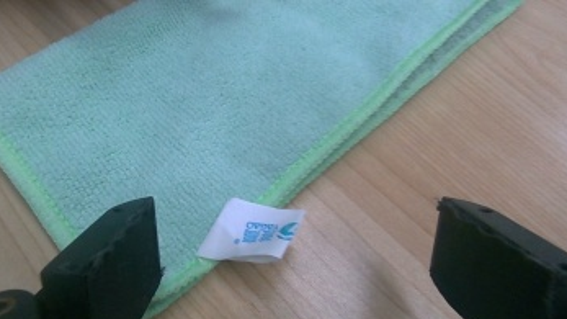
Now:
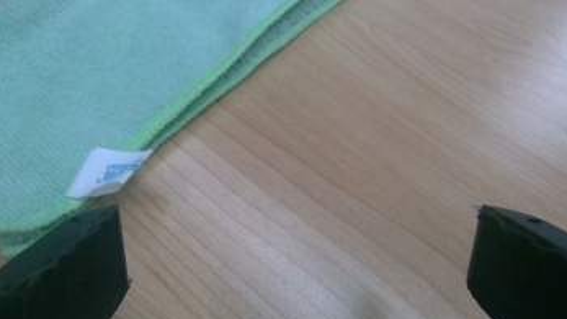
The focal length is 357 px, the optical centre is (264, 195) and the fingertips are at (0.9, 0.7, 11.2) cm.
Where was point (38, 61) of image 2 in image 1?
[160, 81]
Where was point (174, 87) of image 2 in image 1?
[317, 125]
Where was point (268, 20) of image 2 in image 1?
[427, 48]
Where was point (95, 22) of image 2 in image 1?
[222, 37]
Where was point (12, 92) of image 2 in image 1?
[133, 117]
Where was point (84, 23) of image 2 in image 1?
[209, 38]
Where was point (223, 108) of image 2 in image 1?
[366, 151]
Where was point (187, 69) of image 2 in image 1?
[331, 103]
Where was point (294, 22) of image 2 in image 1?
[449, 48]
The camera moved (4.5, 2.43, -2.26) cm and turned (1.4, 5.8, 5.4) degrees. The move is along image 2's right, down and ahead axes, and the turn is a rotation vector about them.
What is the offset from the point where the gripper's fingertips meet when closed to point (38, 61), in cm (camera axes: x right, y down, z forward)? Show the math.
Same point in image 1: (160, 81)
Lens distortion: small
With the camera's turn undone = (160, 81) rotated by (-1.4, -5.8, -5.4) degrees = (110, 99)
Shift in x = 110 - 38 = 72 px
Pixels from centre = 110 - 264 = -154 px
Depth = (focal length * move right - pixels from centre * move ahead) / shift = (357 * 4.5 - (-154) * (-2.26)) / 72 = (1606.5 - 348.04) / 72 = 1258.46 / 72 = 17.5 cm
Right of the camera ~ -11.2 cm
Down from the camera ~ -6.7 cm
From the fingertips = (right, down, depth) - fingertips = (-11.2, -6.7, 17.5) - (0.9, 0.7, 11.2) = (-12.1, -7.4, 6.3) cm
Would closing now pinch that exact spot? no
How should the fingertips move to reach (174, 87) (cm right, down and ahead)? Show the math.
Same point in image 1: (317, 125)
Lens distortion: small
With the camera's turn undone = (317, 125) rotated by (-1.4, -5.8, -5.4) degrees = (274, 132)
Shift in x = 274 - 174 = 100 px
Pixels from centre = 274 - 264 = 10 px
Depth = (focal length * move right - pixels from centre * move ahead) / shift = (357 * 4.5 - 10 * (-2.26)) / 100 = (1606.5 - (-22.6)) / 100 = 1629.1 / 100 = 16.3 cm
Right of the camera = (x - centre x) * depth / focal length = (174 - 264) * 16.3 / 357 = -4.1 cm
Down from the camera = (y - centre y) * depth / focal length = (87 - 195) * 16.3 / 357 = -4.9 cm
From the fingertips = (right, down, depth) - fingertips = (-4.1, -4.9, 16.3) - (0.9, 0.7, 11.2) = (-5.0, -5.6, 5.1) cm
Would closing now pinch that exact spot? no
